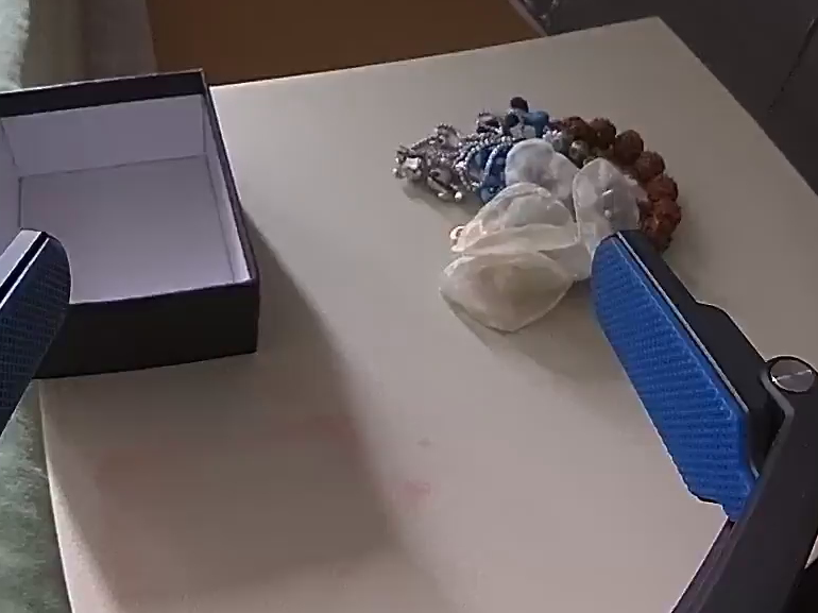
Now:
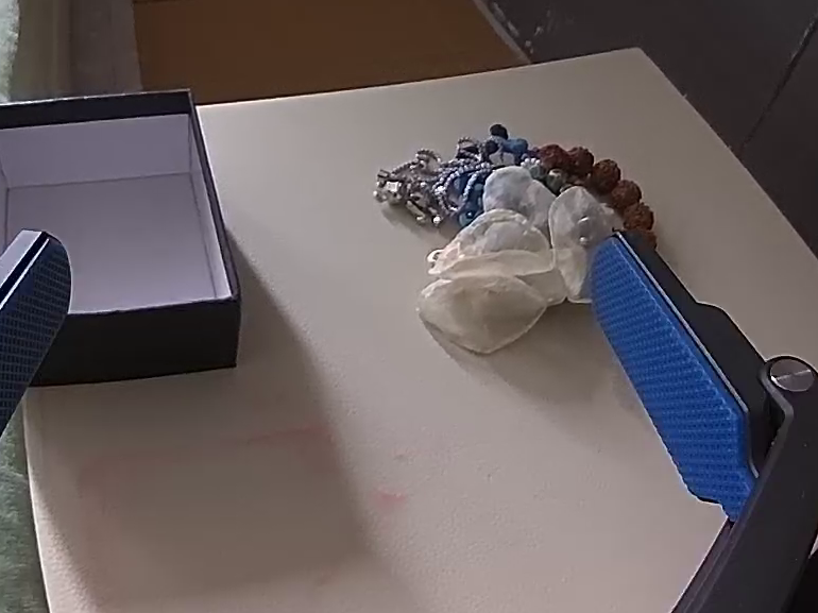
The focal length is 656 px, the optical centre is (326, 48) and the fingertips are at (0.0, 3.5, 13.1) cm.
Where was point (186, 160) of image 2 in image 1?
[201, 143]
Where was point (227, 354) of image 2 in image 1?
[247, 339]
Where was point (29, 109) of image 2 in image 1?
[39, 95]
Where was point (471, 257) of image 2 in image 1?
[494, 233]
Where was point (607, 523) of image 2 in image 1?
[634, 507]
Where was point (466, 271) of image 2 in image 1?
[490, 247]
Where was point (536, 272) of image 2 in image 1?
[560, 247]
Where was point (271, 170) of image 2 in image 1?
[289, 150]
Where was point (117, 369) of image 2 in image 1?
[135, 357]
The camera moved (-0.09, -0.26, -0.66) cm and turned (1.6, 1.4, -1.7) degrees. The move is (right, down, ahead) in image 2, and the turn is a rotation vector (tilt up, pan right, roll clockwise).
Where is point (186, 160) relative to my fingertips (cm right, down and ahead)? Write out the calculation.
Match in image 1: (201, 143)
Lens distortion: small
Corrected for the turn = (201, 143) rotated by (-1.6, -1.4, 1.7) degrees = (181, 158)
Shift in x = 181 - 186 = -5 px, too small to triangulate
Depth: about 31.9 cm
Right of the camera: about -7.0 cm
Down from the camera: about 5.6 cm
Offset = (right, down, depth) - fingertips = (-7.0, 5.6, 31.9) - (0.0, 3.5, 13.1) = (-7.0, 2.1, 18.8) cm
Between the fingers? no
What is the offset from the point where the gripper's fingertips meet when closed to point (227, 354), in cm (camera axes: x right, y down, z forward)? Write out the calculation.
Match in image 1: (247, 339)
Lens distortion: too large to triangulate
Depth: about 23.9 cm
Right of the camera: about -3.9 cm
Down from the camera: about 12.2 cm
Offset = (right, down, depth) - fingertips = (-3.9, 12.2, 23.9) - (0.0, 3.5, 13.1) = (-3.9, 8.7, 10.8) cm
Between the fingers? no
